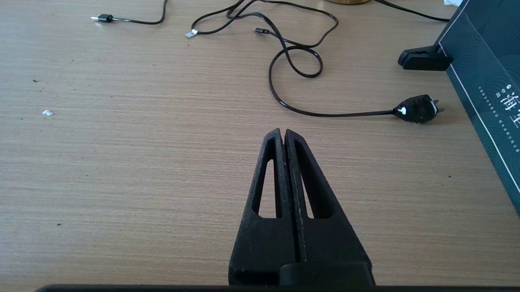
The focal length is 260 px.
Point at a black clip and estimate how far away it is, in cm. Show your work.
Location: (424, 60)
Opposite edges: (398, 57), (451, 57)
Apparent size = 451 − 398 = 53 px
Actual size ≈ 7.6 cm
Distance = focal length × actual size / apparent size = 260 × 7.6 / 53 = 37.3 cm
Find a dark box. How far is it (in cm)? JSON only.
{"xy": [487, 81], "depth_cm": 32.9}
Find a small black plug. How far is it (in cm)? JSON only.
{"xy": [418, 109], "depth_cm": 33.5}
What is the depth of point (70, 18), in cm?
42.6
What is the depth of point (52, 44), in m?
0.391
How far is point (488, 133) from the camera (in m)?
0.328
